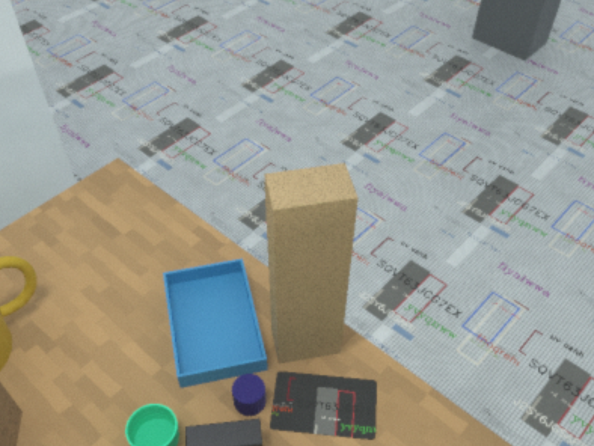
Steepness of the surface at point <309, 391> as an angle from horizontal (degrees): 0
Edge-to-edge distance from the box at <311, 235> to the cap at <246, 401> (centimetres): 2.9
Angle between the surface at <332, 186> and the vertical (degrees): 90
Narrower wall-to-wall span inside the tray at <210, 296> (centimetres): 7.1
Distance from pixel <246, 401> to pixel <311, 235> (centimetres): 15.7
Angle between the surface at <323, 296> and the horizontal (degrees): 90
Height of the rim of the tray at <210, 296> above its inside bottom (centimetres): 1.6
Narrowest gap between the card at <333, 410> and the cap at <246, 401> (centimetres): 0.6
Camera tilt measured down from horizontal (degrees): 47
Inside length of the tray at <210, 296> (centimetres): 10.8
